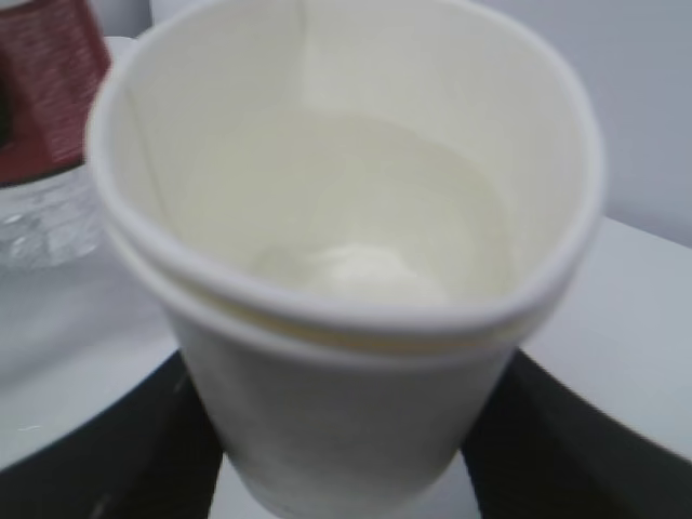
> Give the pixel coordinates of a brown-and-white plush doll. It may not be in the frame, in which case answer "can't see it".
can't see it
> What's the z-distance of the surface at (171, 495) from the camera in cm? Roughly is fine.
8
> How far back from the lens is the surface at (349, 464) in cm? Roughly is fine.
9
